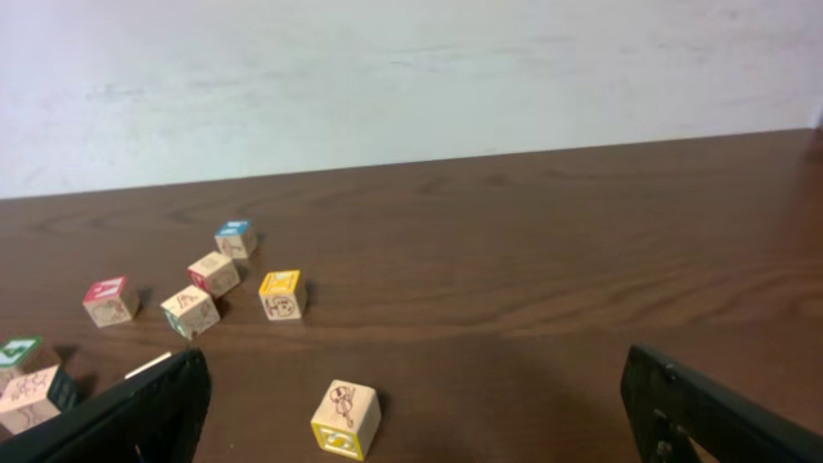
> During a left-to-right gripper sweep in the camera's view, is the cream cube at (284, 287) reached before or after the gripper's present spot?
Options: after | before
before
> Which half of the picture would contain the cream cube at (284, 287), left or right, after a flip that keeps the left and right edges where they are?
Options: left | right
left
